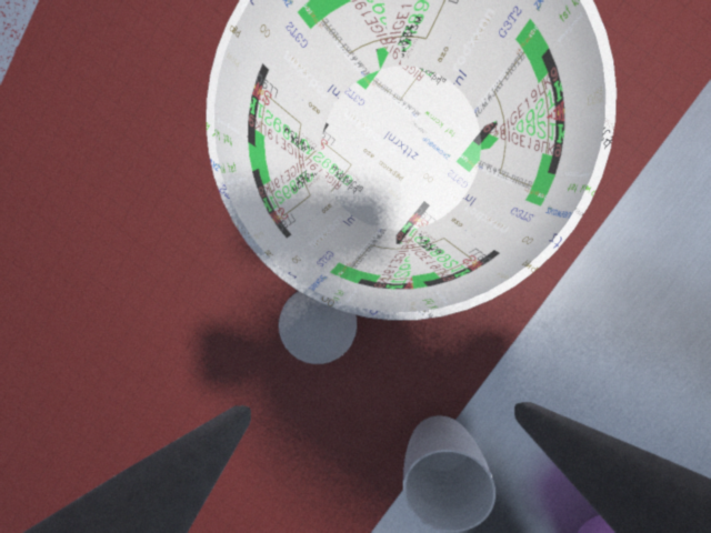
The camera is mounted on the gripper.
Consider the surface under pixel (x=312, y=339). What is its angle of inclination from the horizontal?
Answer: Roughly 7 deg
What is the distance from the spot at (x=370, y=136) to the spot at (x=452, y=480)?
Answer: Roughly 0.229 m
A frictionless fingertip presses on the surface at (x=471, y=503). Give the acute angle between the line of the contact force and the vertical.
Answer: Roughly 87 deg
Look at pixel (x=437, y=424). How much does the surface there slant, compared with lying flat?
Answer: Roughly 80 deg
